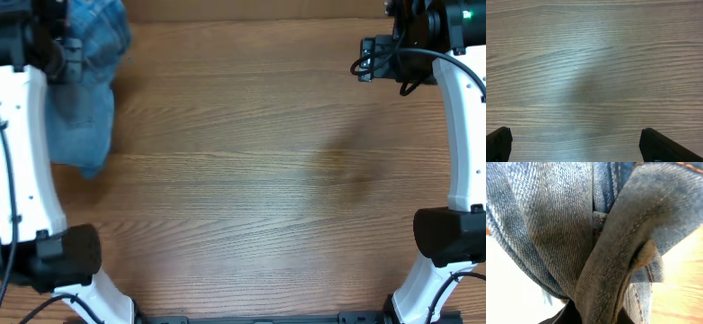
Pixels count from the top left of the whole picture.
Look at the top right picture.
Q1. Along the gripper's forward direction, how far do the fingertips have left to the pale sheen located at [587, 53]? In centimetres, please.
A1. 27.7 centimetres

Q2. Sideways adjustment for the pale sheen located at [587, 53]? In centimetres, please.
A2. 2.4 centimetres to the right

